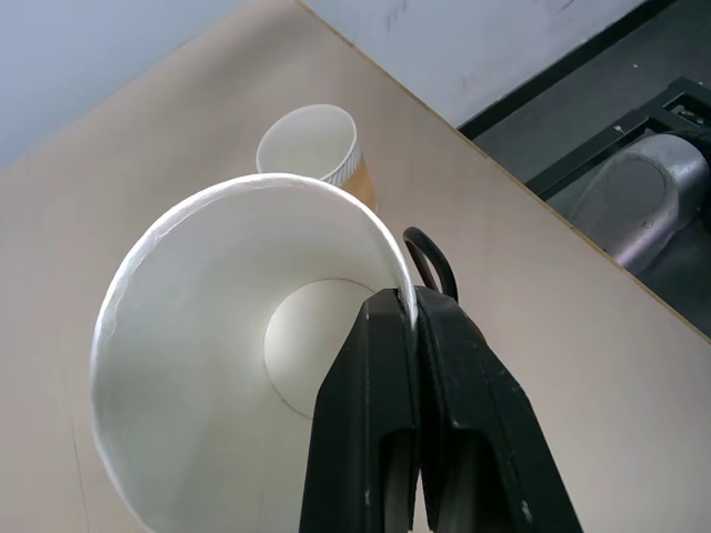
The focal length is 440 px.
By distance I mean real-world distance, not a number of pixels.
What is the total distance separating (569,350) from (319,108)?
0.221 metres

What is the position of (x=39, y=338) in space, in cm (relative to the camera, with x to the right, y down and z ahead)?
(-29.8, 6.6, 40.7)

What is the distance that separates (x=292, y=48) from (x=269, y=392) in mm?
432

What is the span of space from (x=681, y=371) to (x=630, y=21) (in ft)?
3.784

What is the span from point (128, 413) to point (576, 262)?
27.6cm

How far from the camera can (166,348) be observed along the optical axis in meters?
0.115

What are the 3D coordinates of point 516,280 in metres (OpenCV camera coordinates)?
(0.108, 0.008, 0.295)

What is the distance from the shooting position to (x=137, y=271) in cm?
10.2

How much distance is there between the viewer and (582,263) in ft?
0.939

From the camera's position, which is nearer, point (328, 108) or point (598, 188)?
point (328, 108)

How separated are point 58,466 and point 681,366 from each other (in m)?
0.440

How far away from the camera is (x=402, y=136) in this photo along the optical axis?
0.378 meters

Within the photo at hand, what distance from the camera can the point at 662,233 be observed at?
393 mm

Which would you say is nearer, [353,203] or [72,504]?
[353,203]

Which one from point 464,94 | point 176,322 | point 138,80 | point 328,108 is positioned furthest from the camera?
point 464,94

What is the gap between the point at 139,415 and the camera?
0.100 metres

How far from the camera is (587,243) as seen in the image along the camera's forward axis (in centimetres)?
29.1

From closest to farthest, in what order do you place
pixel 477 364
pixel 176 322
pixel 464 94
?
pixel 477 364 < pixel 176 322 < pixel 464 94

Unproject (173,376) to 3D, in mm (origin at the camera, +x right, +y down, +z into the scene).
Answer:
(-49, 29, 116)

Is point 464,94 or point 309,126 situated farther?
point 464,94

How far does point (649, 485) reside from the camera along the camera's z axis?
226 millimetres

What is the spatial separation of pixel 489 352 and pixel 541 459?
17 millimetres

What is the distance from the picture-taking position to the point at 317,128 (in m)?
0.294
